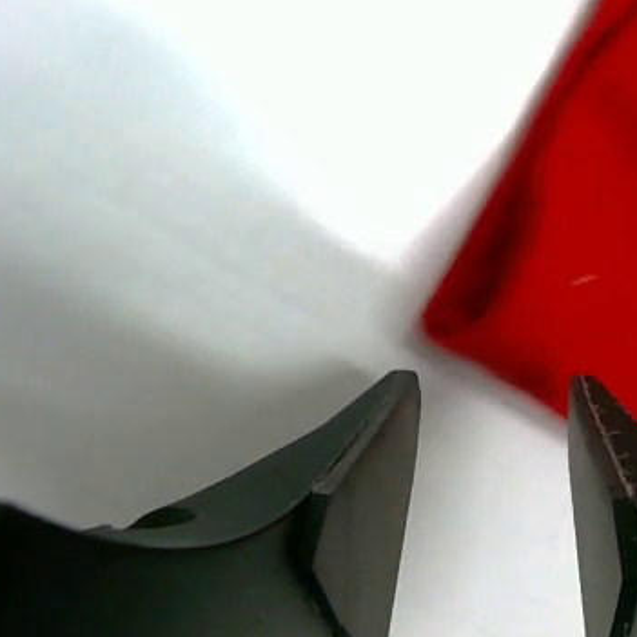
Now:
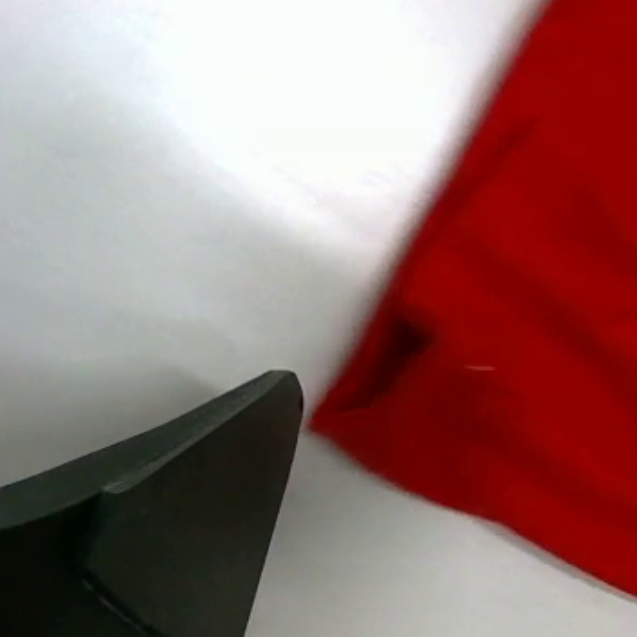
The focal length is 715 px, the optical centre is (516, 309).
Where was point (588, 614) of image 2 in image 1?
out of view
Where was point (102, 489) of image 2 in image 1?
on the gripper
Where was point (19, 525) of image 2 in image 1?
on the gripper
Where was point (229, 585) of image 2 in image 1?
on the gripper
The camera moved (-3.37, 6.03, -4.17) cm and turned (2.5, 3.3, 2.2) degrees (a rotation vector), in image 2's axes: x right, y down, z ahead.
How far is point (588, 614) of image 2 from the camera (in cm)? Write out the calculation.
Match in image 1: out of view, so can't triangulate
Depth by eye ≈ 25.5 cm
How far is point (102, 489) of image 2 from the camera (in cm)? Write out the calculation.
Match in image 1: it moves with the camera, so can't triangulate
Depth by eye ≈ 8.4 cm
